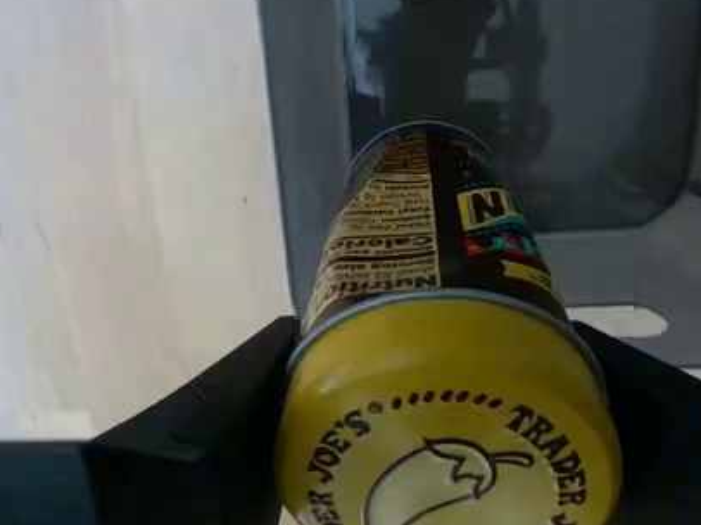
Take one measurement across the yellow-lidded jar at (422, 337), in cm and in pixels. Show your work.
Physical size ≈ 3.8 cm
Opposite edges: (303, 337), (579, 337)
Size in the image = 579 − 303 = 276 px
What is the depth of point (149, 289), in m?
0.23
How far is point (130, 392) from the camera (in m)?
0.24
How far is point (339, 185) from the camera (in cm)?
20.7
